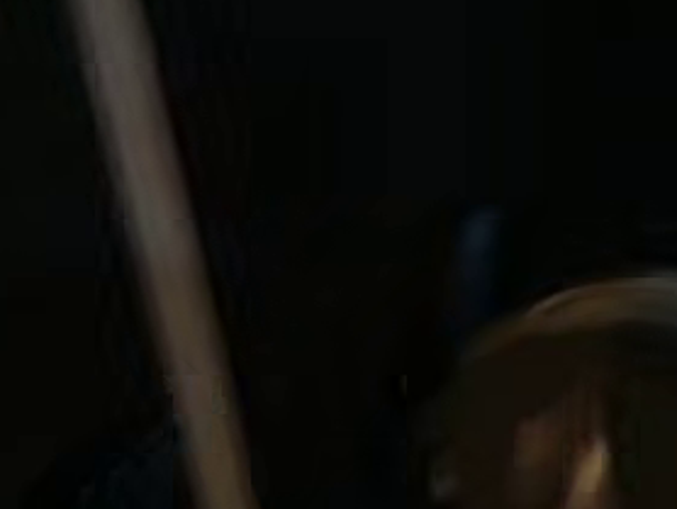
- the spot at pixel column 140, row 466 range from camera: 9 cm
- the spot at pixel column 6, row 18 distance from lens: 58 cm
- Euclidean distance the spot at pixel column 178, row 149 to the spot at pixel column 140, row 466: 51 cm
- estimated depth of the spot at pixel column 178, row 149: 59 cm
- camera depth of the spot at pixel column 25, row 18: 58 cm
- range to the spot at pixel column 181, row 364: 60 cm
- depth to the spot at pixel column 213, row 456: 60 cm
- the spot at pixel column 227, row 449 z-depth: 60 cm
